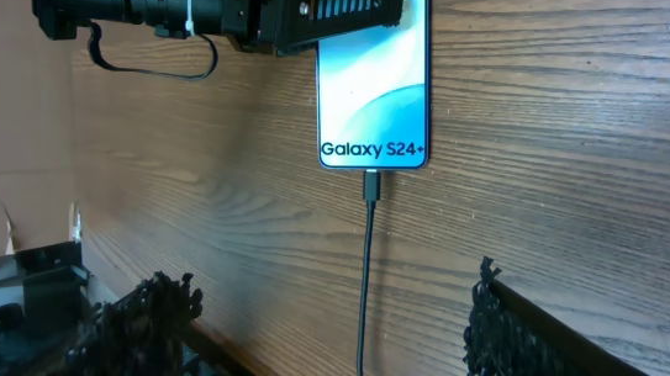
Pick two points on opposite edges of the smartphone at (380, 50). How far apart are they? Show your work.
Real span ≈ 7.9 cm
Edge pixels: (317, 50), (428, 50)
Span in pixels = 428 - 317 = 111 px
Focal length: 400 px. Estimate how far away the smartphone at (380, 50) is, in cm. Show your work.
Depth = focal length * real span / span in pixels = 400 * 7.9 / 111 = 28.5 cm
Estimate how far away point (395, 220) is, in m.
0.300
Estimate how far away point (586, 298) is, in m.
0.221
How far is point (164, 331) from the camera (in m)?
0.082
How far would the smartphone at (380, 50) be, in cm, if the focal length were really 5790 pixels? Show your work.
Depth = focal length * real span / span in pixels = 5790 * 7.9 / 111 = 412.1 cm
